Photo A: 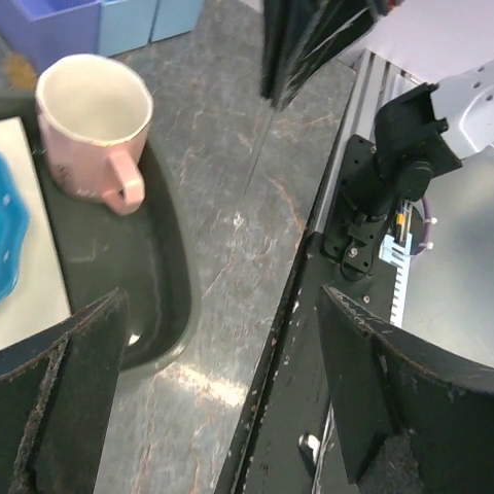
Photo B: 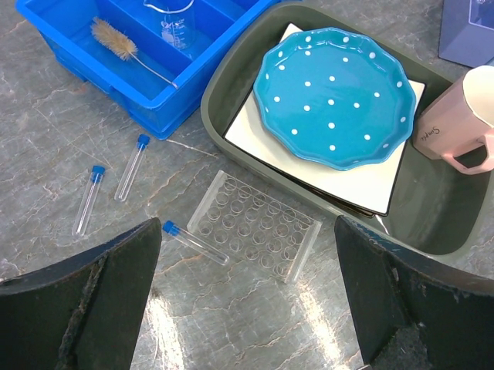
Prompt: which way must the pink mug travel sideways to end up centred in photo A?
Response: right

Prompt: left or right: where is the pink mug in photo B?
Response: right

